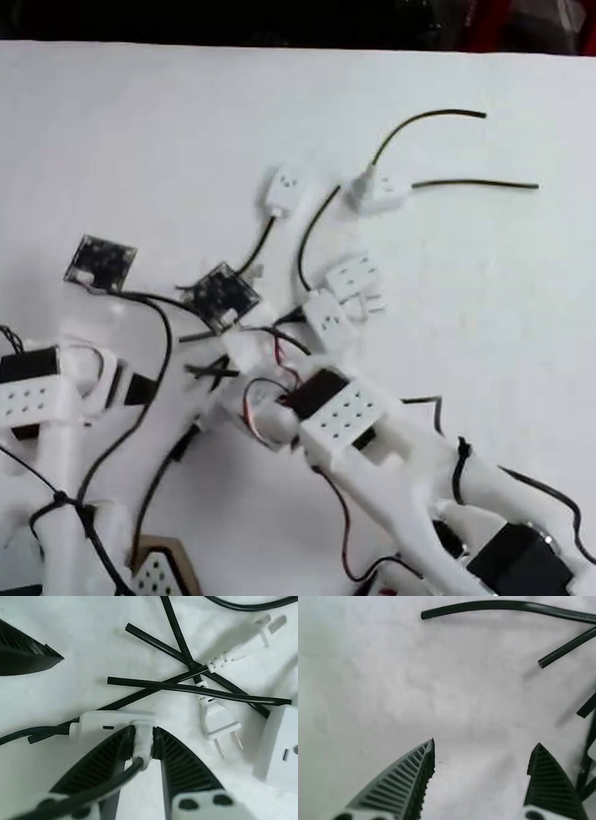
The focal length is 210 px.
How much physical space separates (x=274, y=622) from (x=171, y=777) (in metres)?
0.125

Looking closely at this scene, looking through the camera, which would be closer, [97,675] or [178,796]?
[178,796]

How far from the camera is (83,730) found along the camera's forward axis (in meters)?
0.143

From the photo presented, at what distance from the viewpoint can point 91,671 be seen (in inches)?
5.82

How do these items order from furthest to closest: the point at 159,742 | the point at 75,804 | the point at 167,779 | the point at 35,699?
the point at 35,699, the point at 159,742, the point at 167,779, the point at 75,804

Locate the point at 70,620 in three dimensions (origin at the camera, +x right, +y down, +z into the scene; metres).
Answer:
(-0.057, -0.060, 0.145)

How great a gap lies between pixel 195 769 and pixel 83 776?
5.0cm

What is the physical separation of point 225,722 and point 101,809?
10.1 cm

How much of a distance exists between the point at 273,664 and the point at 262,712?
0.111ft

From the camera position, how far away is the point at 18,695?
148 millimetres

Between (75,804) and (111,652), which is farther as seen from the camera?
(111,652)

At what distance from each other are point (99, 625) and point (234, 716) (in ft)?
0.374

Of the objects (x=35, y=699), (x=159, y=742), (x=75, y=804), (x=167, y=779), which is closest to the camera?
(x=75, y=804)

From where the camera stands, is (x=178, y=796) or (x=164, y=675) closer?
(x=178, y=796)

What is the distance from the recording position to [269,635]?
14.1cm

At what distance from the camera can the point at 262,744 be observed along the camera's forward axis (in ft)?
0.486

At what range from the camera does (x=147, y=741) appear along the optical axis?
126mm

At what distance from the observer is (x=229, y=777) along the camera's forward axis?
0.505ft

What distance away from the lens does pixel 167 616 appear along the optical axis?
14.0cm

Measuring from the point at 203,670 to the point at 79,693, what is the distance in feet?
0.291

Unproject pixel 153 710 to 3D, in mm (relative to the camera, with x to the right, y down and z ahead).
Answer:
(0, 2, 152)

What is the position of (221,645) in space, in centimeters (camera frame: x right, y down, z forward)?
(4.8, -4.3, 14.6)

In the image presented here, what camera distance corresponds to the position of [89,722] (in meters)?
0.143
